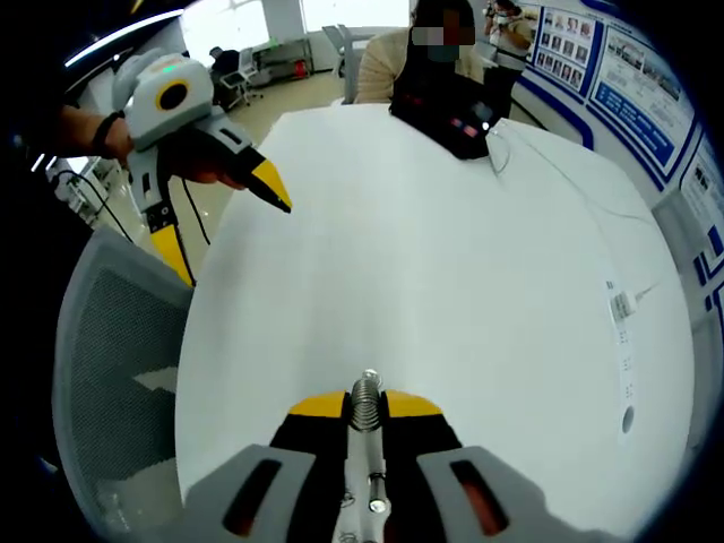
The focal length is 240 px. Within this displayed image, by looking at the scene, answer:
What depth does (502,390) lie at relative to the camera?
18.2 centimetres

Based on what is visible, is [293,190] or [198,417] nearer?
[198,417]

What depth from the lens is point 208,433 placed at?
16.9 centimetres

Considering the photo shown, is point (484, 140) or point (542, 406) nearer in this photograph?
point (542, 406)

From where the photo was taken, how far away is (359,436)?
0.571 ft

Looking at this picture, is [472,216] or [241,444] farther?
[472,216]

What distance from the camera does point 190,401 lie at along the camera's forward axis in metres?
0.18

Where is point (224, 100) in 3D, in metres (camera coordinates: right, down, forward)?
(-2.170, -2.761, 2.360)

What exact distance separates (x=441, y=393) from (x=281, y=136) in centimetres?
50.6

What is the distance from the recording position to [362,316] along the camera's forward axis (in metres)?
0.23

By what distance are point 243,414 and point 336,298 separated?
0.15 m

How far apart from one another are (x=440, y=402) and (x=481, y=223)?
215mm

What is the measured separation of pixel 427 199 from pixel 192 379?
14.14 inches

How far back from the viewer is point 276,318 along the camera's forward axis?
0.743 feet

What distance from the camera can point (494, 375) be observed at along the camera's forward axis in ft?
0.62

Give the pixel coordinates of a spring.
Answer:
(365, 402)

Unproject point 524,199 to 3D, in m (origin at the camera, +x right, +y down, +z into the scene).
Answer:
(0.242, -0.124, 0.292)

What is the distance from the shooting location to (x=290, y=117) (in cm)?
44.5

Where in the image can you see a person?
(436,67)
